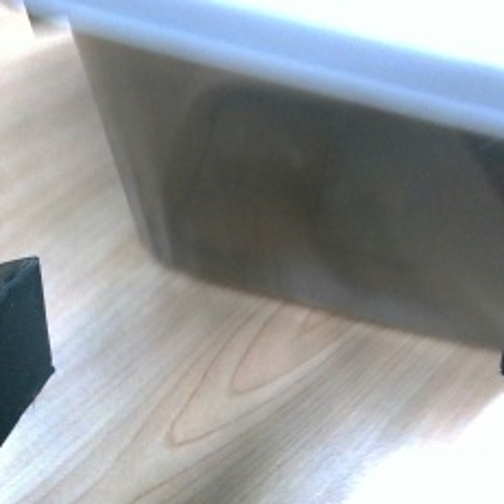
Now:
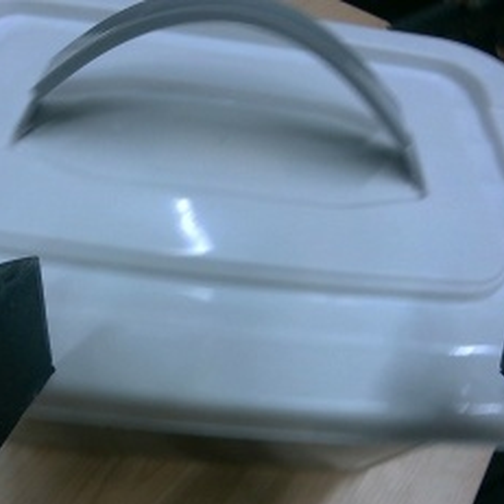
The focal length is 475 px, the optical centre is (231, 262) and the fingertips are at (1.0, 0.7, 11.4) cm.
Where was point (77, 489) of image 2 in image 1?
[228, 335]
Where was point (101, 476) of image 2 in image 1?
[259, 321]
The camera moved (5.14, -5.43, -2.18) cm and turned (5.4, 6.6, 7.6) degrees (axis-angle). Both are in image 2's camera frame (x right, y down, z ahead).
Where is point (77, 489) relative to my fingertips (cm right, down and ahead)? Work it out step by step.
Same point in image 1: (228, 335)
Lens distortion: small
Without the rotation = (228, 335) rotated by (-5.4, -6.6, -7.6) degrees = (186, 386)
Disparity in x = 186 − 77 = 109 px
Pixels from centre = 186 − 231 = -45 px
Depth = (focal length × move right − pixels from centre × move ahead) / disparity = (475 × 5.14 − (-45) × (-2.18)) / 109 = (2441.5 − 98.1) / 109 = 2343.4 / 109 = 21.5 cm
Right of the camera = (x − centre x) × depth / focal length = (77 − 231) × 21.5 / 475 = -7.0 cm
Down from the camera = (y − centre y) × depth / focal length = (489 − 262) × 21.5 / 475 = 10.3 cm
Offset = (right, down, depth) − fingertips = (-7.0, 10.3, 21.5) − (1.0, 0.7, 11.4) = (-8.0, 9.6, 10.1) cm
Between the fingers? no
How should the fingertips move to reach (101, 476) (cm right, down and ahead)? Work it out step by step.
Same point in image 1: (259, 321)
Lens distortion: small
Without the rotation = (259, 321) rotated by (-5.4, -6.6, -7.6) degrees = (215, 366)
Disparity in x = 215 − 101 = 114 px
Pixels from centre = 215 − 231 = -16 px
Depth = (focal length × move right − pixels from centre × move ahead) / disparity = (475 × 5.14 − (-16) × (-2.18)) / 114 = (2441.5 − 34.88) / 114 = 2406.62 / 114 = 21.1 cm
Right of the camera = (x − centre x) × depth / focal length = (101 − 231) × 21.1 / 475 = -5.8 cm
Down from the camera = (y − centre y) × depth / focal length = (476 − 262) × 21.1 / 475 = 9.5 cm
Offset = (right, down, depth) − fingertips = (-5.8, 9.5, 21.1) − (1.0, 0.7, 11.4) = (-6.8, 8.8, 9.7) cm
Between the fingers? no
